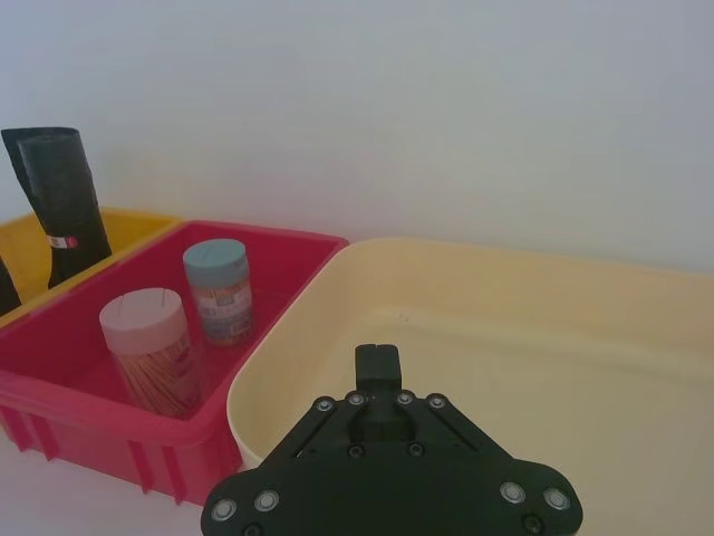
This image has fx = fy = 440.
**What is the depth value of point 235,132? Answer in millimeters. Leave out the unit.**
442

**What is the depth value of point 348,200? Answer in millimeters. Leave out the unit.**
439

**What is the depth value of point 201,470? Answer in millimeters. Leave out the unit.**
224

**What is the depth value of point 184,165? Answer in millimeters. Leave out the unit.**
479

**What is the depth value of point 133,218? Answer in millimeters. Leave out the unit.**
459

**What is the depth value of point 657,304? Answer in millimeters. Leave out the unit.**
347

